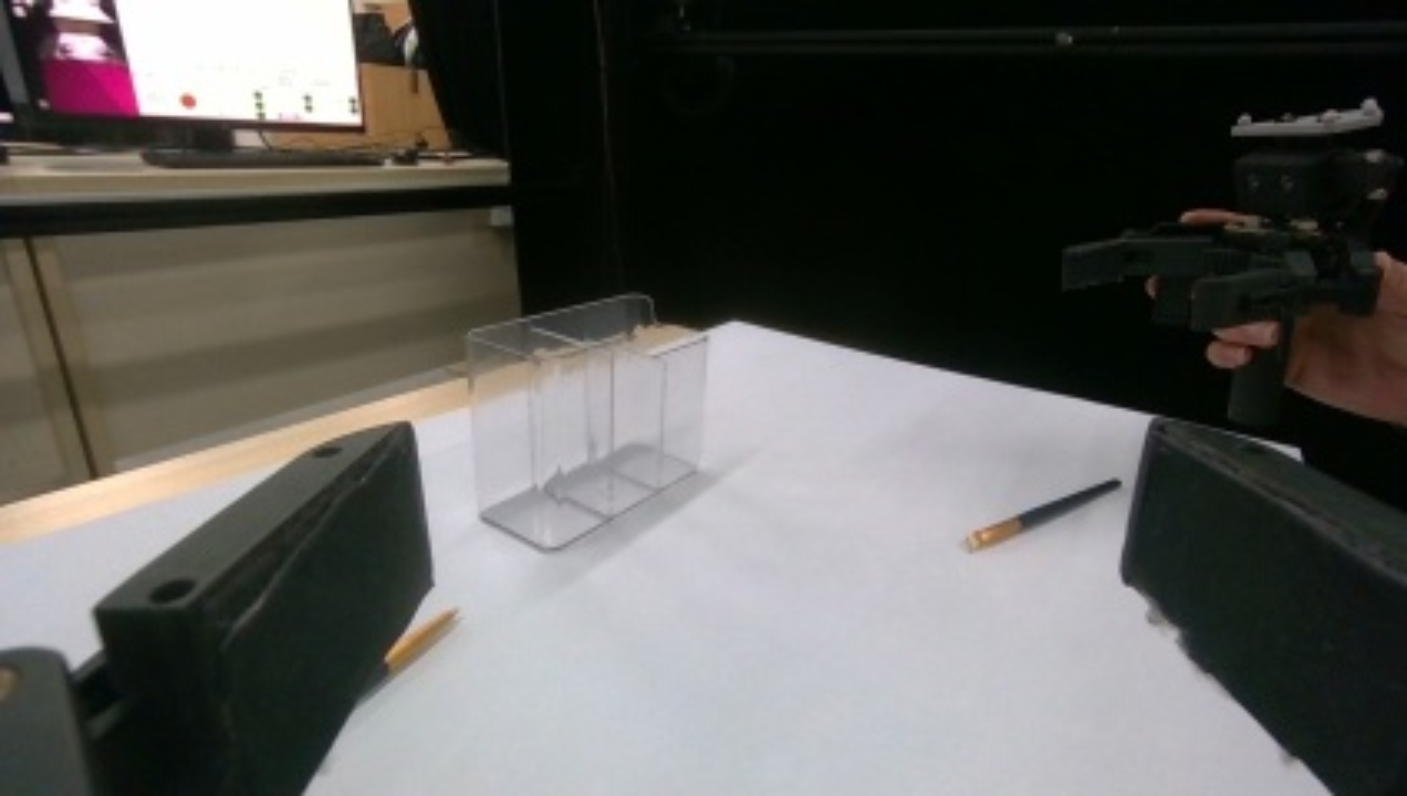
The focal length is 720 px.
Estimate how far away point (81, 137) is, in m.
1.478
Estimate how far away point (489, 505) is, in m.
0.370
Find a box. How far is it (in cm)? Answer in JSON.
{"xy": [589, 373], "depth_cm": 33.8}
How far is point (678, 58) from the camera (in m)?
1.347
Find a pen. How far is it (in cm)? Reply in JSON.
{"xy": [993, 535], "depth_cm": 38.1}
